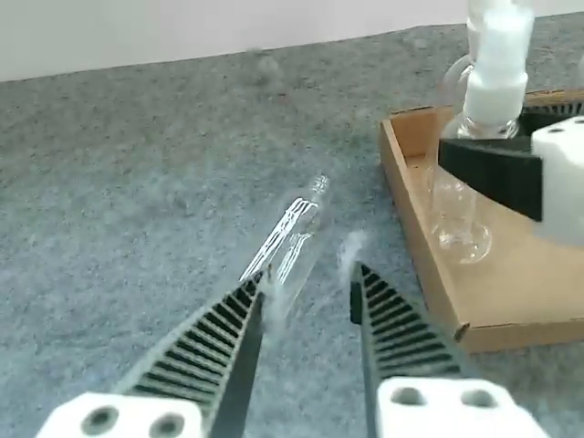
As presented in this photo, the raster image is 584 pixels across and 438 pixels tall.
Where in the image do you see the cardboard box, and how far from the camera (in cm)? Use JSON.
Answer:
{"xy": [427, 275], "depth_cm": 23.1}

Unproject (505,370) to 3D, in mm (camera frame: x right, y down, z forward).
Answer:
(113, 80, 218)

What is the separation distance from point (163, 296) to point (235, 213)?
75 millimetres

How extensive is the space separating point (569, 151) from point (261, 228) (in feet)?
0.65

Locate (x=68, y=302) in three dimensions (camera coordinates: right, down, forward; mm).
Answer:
(-144, 54, 267)

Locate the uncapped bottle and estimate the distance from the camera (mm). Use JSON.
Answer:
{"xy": [290, 234], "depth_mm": 282}

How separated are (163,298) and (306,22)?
296mm

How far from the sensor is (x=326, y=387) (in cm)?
22.1

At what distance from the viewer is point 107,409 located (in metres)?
0.07

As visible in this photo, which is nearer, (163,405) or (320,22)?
(163,405)

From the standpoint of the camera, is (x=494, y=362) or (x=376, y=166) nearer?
(x=494, y=362)

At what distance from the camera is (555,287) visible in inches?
9.45

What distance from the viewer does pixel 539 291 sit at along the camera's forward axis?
240 mm

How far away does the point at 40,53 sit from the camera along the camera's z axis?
16.35 inches

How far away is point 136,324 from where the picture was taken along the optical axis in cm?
25.3

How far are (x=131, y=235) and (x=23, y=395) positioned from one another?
0.374 ft

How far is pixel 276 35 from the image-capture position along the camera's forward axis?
0.41 metres

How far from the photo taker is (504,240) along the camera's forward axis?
262mm
